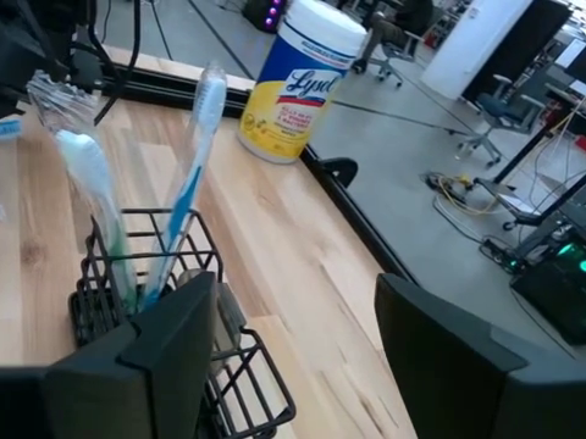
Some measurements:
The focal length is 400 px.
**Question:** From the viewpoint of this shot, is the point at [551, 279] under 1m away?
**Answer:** No.

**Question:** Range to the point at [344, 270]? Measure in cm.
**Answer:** 48.7

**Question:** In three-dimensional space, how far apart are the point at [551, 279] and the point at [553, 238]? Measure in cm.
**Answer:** 35.1

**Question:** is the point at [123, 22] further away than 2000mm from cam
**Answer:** Yes.

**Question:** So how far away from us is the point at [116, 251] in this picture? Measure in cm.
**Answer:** 21.4

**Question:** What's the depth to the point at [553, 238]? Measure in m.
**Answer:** 2.819

